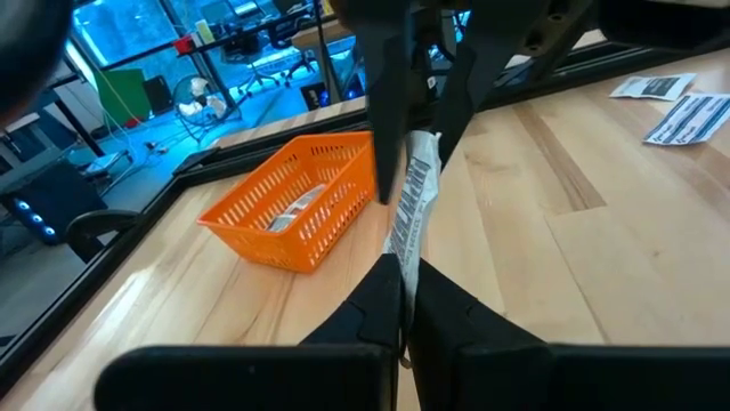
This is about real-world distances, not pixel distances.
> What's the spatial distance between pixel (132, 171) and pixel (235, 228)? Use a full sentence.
Pixel (132, 171) and pixel (235, 228) are 413.0 cm apart.
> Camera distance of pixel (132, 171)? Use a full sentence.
The depth of pixel (132, 171) is 372.6 cm.
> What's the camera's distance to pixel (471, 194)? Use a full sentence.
Relative to the camera, pixel (471, 194) sits at a depth of 33.2 cm.
